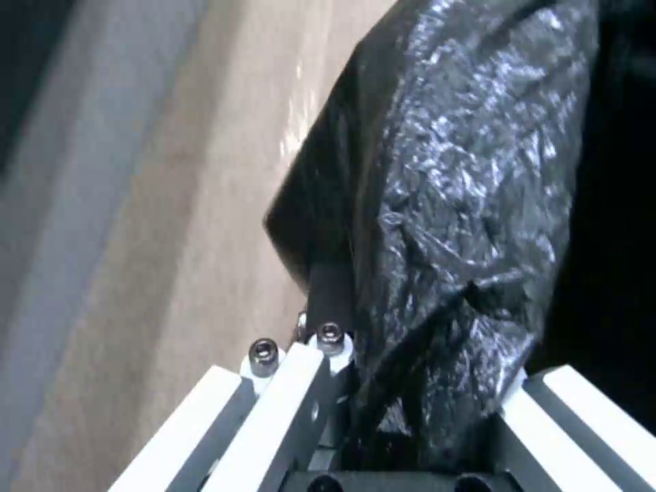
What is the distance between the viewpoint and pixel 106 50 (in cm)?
36.7

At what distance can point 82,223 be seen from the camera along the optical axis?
38.2 centimetres

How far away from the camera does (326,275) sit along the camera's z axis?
127 millimetres

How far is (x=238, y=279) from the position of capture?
16.16 inches

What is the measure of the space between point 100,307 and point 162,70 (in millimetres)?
258

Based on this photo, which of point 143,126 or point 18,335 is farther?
point 143,126

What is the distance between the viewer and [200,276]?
41.1 centimetres

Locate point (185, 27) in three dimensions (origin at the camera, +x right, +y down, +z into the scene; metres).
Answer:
(-0.218, -0.250, 0.502)

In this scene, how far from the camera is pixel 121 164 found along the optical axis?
1.411 ft

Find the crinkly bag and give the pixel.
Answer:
(479, 171)

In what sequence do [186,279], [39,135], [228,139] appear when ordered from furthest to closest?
[228,139] > [186,279] > [39,135]

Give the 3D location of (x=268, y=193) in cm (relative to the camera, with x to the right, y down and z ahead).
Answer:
(-8.3, -5.6, 44.7)

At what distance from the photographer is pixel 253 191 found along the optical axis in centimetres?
44.7

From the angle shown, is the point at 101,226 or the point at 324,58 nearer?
the point at 101,226

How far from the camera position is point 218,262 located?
41.7 centimetres

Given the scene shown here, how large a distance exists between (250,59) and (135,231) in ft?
0.834

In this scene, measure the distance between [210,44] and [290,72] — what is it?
13.5 centimetres

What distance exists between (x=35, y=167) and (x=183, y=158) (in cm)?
17.1
